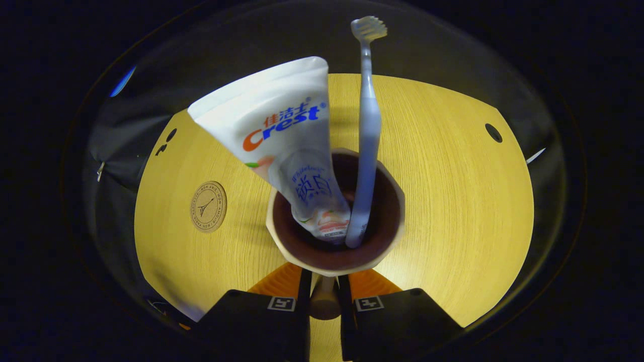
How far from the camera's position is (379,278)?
9.2 cm

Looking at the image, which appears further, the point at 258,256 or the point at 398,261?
the point at 258,256

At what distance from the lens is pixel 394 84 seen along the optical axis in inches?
10.02

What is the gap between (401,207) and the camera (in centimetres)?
8.4

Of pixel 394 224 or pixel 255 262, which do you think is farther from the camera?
pixel 255 262

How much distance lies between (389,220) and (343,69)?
353 millimetres

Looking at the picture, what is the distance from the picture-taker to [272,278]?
3.67 inches

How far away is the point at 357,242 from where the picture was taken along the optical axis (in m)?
0.110

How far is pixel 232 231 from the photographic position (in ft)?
0.650

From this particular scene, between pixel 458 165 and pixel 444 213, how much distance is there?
9.4 centimetres

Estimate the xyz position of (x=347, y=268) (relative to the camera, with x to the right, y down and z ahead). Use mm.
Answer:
(14, 52, 78)

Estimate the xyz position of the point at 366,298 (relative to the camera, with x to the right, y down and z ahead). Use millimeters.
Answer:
(23, 68, 63)

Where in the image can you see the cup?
(336,251)

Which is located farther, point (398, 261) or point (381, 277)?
point (398, 261)

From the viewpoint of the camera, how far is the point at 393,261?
15.9 cm

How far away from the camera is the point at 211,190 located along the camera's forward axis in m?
0.224

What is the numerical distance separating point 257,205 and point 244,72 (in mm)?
351

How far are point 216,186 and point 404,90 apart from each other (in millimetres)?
409
